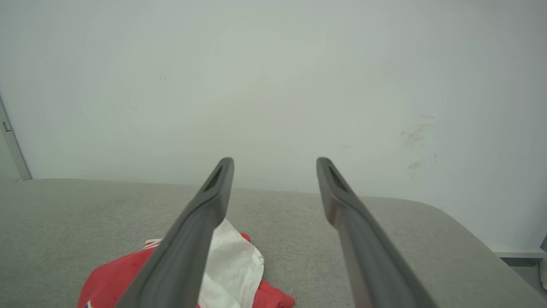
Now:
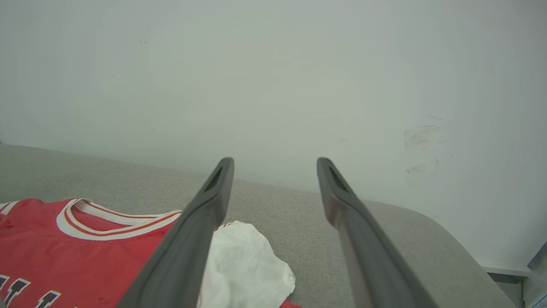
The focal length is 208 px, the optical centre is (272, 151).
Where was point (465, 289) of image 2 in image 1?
[467, 260]
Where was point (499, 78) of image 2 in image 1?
[480, 76]
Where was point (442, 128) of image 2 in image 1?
[435, 125]
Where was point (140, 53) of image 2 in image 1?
[160, 87]
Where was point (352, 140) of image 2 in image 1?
[354, 144]
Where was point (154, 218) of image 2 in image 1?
hidden
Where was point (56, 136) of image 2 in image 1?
[86, 168]
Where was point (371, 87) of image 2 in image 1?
[366, 96]
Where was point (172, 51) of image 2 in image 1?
[188, 84]
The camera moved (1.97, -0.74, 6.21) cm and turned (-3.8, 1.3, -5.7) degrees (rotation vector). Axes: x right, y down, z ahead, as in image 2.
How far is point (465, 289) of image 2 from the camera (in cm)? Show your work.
In image 1: (467, 260)
Lens distortion: too large to triangulate
Depth by eye ≈ 25.7 cm
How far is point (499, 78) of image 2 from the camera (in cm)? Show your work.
In image 1: (480, 76)
Lens distortion: too large to triangulate
Depth by eye ≈ 46.0 cm
